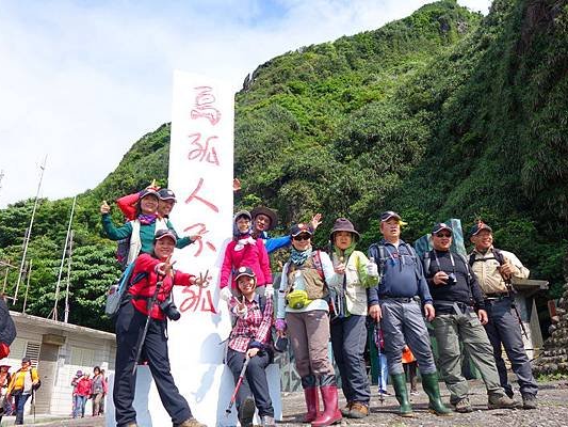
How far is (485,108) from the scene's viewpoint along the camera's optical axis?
21289mm

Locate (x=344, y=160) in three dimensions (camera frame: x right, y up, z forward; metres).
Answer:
(3.38, 2.93, 27.30)

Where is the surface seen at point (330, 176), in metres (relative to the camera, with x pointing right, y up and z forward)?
(2.51, 1.96, 26.23)

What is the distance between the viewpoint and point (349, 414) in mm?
4020

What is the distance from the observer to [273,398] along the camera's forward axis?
4269 millimetres

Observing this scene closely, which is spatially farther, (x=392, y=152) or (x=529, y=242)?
(x=392, y=152)

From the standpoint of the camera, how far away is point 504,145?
708 inches

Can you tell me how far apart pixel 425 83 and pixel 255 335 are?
2666 centimetres

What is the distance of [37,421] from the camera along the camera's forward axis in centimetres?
1209

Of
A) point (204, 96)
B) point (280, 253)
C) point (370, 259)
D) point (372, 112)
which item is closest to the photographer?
point (370, 259)

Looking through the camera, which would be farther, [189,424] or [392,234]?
[392,234]

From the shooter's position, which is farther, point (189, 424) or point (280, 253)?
point (280, 253)

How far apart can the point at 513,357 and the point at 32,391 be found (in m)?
11.0

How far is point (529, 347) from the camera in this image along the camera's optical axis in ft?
37.0

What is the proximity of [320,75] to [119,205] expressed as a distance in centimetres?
4970

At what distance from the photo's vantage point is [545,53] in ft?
53.5

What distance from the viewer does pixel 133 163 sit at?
4973 cm

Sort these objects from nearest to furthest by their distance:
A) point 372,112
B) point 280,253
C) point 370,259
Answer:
point 370,259 < point 280,253 < point 372,112

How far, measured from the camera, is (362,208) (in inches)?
895

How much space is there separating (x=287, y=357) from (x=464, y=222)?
7931 millimetres

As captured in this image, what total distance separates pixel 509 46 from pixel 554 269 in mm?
9891

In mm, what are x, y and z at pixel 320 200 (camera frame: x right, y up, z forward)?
(1923, 706, 26056)

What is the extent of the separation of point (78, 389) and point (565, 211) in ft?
49.8
